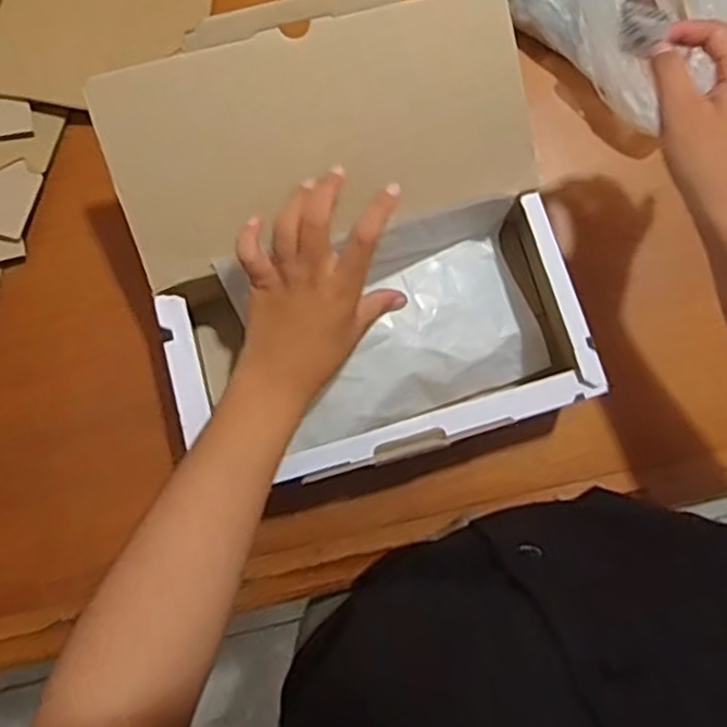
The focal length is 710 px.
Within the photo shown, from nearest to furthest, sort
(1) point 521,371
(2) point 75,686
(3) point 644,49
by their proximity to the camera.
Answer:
(2) point 75,686 → (3) point 644,49 → (1) point 521,371

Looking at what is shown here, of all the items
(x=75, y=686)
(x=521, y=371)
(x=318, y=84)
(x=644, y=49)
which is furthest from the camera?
(x=521, y=371)

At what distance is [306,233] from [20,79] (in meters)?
0.320

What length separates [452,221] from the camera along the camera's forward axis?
19.51 inches

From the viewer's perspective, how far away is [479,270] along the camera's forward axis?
0.542 metres

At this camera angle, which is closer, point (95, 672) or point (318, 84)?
point (95, 672)

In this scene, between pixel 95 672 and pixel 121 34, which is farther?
pixel 121 34

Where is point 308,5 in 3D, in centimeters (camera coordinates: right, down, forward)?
(-3.5, -22.5, 41.3)

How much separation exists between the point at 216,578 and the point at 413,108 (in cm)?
30.0

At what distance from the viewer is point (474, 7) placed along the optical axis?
1.370ft

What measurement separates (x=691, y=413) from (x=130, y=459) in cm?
45.4

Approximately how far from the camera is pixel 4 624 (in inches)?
23.12

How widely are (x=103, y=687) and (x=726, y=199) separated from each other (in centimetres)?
39.0

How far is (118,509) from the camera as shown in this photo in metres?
0.600

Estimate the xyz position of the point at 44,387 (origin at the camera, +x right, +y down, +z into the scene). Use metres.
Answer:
(-0.255, 0.013, 0.594)

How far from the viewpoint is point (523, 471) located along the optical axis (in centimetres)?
57.8

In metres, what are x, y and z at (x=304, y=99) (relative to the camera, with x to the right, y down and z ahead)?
(-0.038, -0.174, 0.443)

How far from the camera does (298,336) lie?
447mm

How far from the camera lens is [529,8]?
557mm

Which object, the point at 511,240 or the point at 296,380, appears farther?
the point at 511,240

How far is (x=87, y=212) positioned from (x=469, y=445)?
0.369 m

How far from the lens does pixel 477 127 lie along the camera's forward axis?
45.1 centimetres

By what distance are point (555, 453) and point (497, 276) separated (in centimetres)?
14.6
